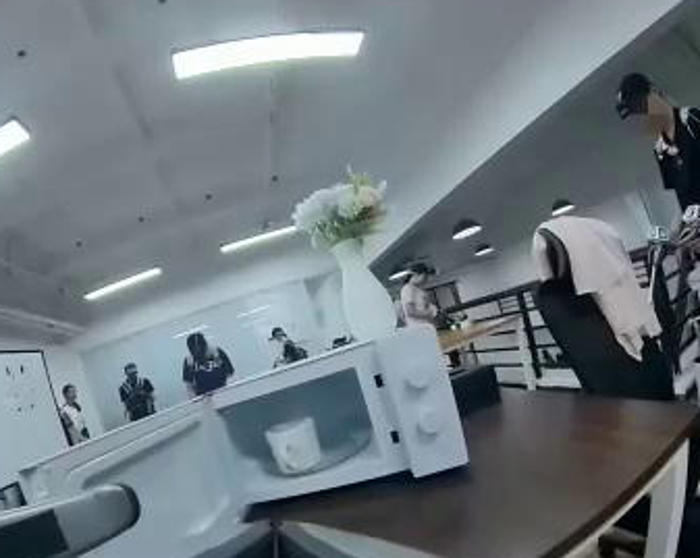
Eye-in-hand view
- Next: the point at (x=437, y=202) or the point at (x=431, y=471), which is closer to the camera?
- the point at (x=431, y=471)
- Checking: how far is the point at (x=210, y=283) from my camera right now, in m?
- 5.28 m
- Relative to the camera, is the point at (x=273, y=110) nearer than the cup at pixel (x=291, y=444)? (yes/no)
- no
